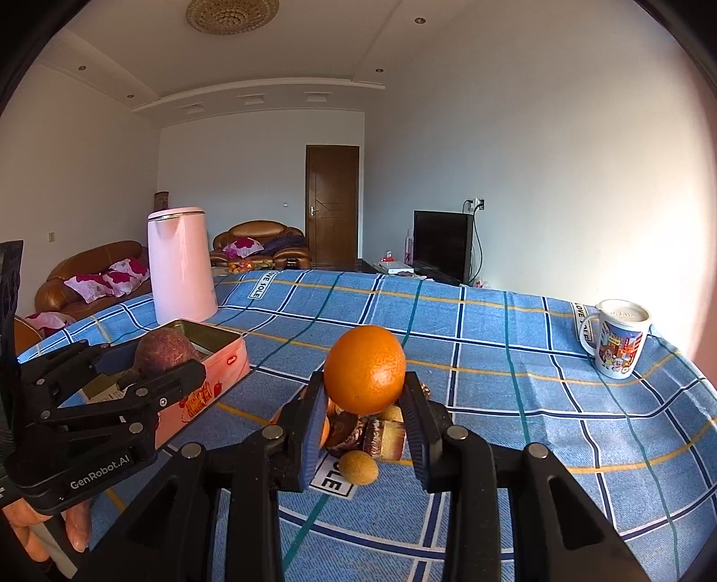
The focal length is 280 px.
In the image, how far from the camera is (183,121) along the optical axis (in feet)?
9.994

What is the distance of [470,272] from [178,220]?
5.594ft

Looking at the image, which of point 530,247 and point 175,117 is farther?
point 175,117

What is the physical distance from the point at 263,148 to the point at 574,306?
455.7 centimetres

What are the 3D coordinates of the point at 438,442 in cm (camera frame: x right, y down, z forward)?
(2.3, 4.1, 7.4)

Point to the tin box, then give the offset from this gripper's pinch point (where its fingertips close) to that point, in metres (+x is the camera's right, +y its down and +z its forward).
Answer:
[210, 362], offset (-0.159, 0.020, 0.124)

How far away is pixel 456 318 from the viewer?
16.85 inches

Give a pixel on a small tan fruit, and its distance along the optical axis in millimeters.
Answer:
[357,466], 173 millimeters

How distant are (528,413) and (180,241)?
57.0 centimetres

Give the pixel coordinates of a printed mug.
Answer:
(621, 337)

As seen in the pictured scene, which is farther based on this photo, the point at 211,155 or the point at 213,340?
the point at 211,155

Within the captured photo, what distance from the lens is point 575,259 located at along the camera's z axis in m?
0.973

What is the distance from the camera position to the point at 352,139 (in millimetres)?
3965

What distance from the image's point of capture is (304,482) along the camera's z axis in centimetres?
6.8

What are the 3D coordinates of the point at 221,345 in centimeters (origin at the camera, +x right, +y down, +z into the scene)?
(-18.8, 5.0, 33.3)

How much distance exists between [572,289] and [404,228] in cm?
209.3

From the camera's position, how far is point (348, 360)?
0.355ft

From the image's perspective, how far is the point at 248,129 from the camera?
11.314 ft

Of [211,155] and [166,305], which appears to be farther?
[211,155]

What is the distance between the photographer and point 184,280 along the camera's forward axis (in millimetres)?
425

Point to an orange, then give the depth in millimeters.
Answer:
[364,369], 104 millimeters
